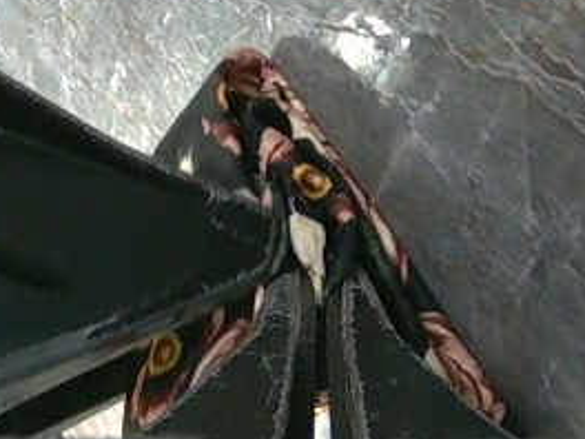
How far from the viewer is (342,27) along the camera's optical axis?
0.14 meters

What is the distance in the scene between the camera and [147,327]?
12.3 centimetres

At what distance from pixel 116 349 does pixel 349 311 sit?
0.106 ft

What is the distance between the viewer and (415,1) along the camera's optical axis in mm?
125

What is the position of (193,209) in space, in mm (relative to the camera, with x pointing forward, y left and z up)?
(135, 15, 2)

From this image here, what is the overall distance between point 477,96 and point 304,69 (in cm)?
3.9

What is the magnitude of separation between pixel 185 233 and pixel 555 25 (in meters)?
0.06

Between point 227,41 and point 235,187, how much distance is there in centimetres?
3.5

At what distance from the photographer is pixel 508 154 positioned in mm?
119

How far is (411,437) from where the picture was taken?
3.09 inches

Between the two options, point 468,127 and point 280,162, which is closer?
point 468,127

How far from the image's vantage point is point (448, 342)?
13.0 cm

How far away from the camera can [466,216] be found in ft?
0.42

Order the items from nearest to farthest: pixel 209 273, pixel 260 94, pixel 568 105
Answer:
1. pixel 568 105
2. pixel 209 273
3. pixel 260 94

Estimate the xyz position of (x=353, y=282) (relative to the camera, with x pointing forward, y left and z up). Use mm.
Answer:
(134, -10, -10)

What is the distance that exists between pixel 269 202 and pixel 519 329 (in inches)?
1.80

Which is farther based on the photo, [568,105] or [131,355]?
[131,355]

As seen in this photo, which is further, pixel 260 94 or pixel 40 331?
pixel 260 94

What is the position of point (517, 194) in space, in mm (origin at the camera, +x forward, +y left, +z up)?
(120, -32, 4)

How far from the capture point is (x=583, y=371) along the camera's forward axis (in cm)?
12.0

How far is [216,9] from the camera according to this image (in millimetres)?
167

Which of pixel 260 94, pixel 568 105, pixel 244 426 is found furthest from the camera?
pixel 260 94

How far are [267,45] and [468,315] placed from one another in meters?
0.06
